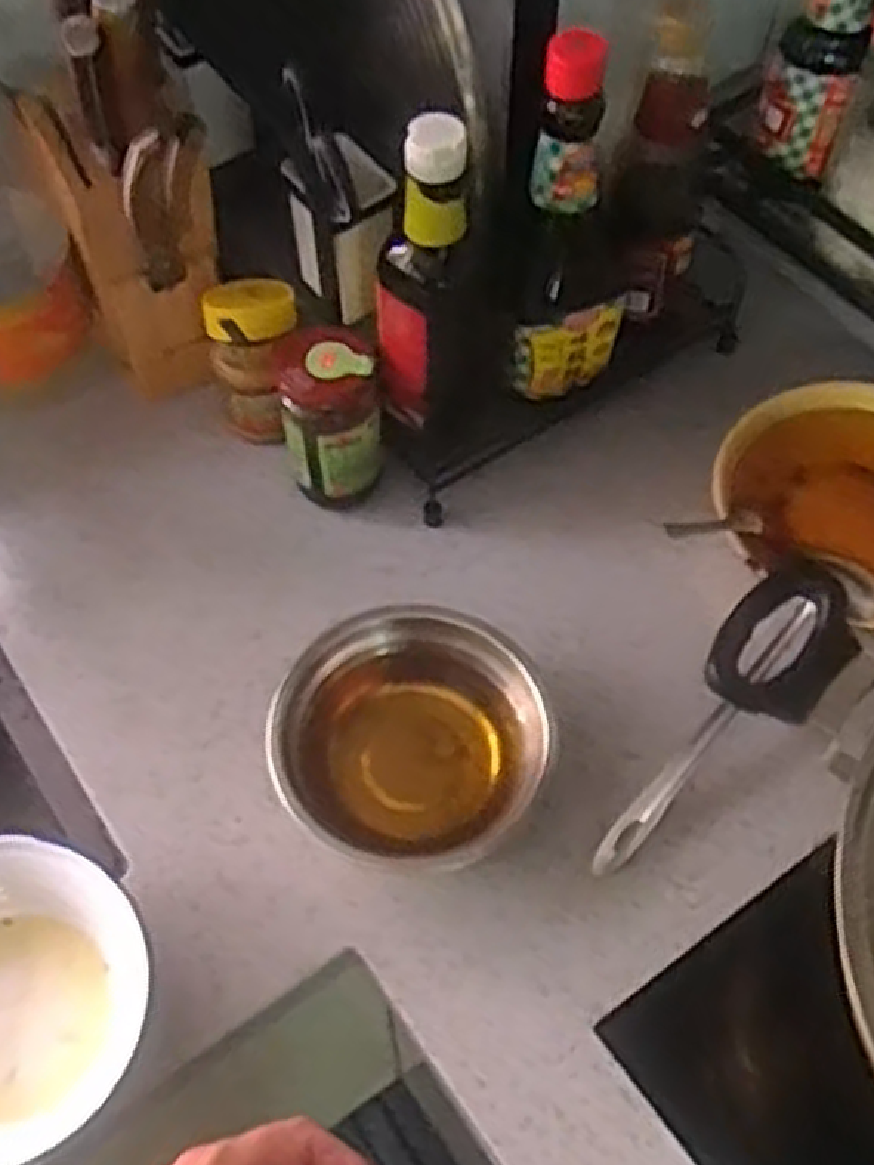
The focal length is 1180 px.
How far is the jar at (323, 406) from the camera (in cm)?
81.0
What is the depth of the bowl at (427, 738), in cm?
72.4
